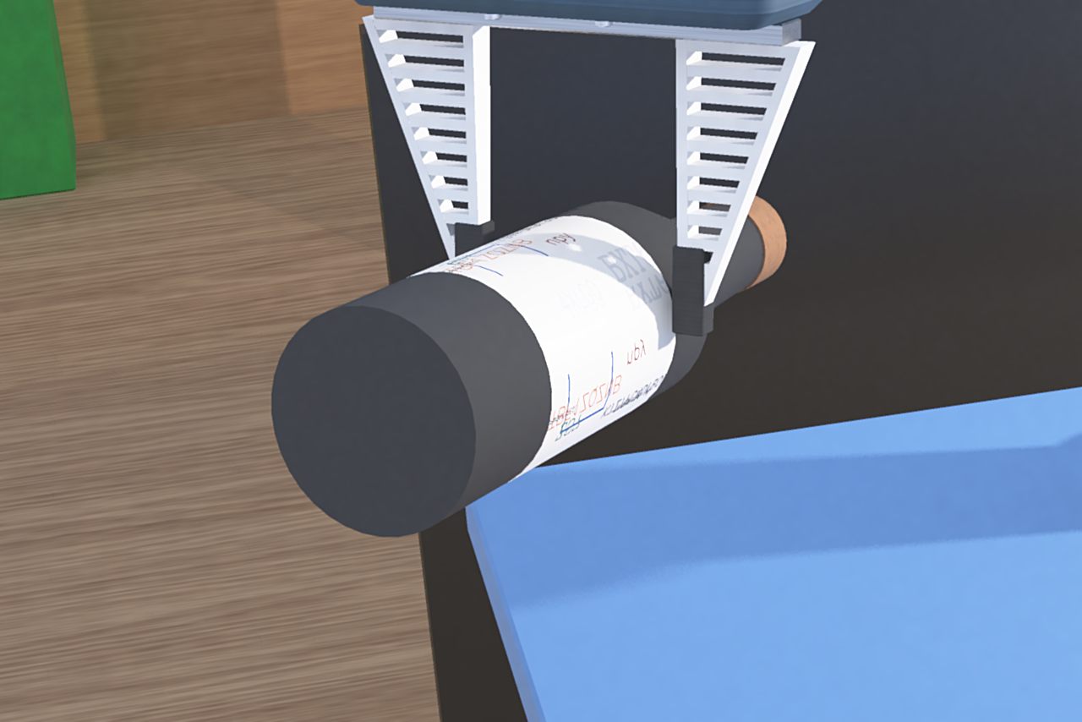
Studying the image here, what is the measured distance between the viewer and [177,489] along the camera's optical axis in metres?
2.69

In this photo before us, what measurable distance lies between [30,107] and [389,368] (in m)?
3.01

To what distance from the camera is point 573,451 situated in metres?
1.46

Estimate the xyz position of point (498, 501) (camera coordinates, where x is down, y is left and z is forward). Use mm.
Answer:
(65, 20, 1215)

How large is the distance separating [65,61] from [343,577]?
1531 mm

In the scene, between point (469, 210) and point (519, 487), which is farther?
point (519, 487)

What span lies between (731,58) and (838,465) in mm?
270

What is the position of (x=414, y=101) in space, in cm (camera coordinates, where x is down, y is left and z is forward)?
(-7.5, 3.7, 75.7)

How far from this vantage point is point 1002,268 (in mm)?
1458

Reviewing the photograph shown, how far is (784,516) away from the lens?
1.18 meters

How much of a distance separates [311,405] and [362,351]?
0.073ft

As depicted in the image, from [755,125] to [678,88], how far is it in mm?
24

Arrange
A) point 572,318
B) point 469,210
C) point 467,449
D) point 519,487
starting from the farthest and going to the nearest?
point 519,487, point 469,210, point 572,318, point 467,449

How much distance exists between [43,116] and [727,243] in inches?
116.60

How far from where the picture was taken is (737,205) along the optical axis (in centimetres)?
71.7

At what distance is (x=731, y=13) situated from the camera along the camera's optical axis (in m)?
0.68

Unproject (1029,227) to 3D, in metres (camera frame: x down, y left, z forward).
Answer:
(-0.074, -0.270, 1.451)

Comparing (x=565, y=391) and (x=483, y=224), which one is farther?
(x=483, y=224)

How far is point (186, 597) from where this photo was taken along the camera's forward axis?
246.7 cm

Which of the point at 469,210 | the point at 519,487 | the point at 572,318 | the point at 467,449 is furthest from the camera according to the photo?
the point at 519,487

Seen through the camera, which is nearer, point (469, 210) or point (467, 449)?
point (467, 449)

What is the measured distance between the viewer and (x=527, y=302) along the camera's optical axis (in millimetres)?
680

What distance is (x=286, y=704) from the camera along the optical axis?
7.430 ft
